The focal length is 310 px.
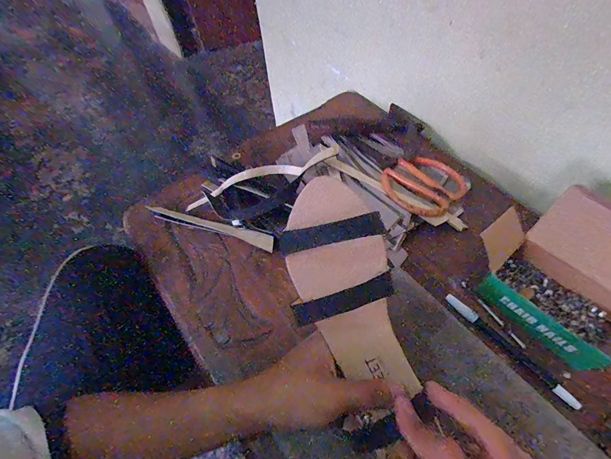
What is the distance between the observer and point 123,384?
12.52 inches

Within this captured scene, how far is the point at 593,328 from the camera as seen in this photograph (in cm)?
31.6

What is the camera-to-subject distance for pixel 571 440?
0.885 ft

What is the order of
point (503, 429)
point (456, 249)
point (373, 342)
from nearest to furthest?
point (373, 342)
point (503, 429)
point (456, 249)

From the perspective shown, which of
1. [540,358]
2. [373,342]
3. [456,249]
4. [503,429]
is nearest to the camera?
[373,342]

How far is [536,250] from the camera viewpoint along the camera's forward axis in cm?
36.2

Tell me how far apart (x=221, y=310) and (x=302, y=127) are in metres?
0.296

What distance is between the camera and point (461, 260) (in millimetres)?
368

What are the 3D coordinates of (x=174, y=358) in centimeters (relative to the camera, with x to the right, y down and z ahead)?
(-14.6, 14.4, 34.5)

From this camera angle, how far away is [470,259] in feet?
1.202

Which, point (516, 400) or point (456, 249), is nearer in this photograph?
point (516, 400)

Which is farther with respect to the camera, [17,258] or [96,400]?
[96,400]

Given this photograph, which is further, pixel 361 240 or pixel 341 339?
pixel 361 240

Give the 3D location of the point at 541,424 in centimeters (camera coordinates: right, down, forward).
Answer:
(21.2, 17.5, 27.8)

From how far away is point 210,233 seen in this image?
0.395 m

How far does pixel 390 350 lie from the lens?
251mm

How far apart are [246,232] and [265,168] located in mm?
94

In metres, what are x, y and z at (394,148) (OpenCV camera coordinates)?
(0.139, -0.127, 0.485)

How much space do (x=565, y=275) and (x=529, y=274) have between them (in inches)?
1.37

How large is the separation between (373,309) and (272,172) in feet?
0.823

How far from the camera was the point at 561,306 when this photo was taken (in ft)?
1.090

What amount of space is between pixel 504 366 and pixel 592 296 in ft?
0.432

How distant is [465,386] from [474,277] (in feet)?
0.396
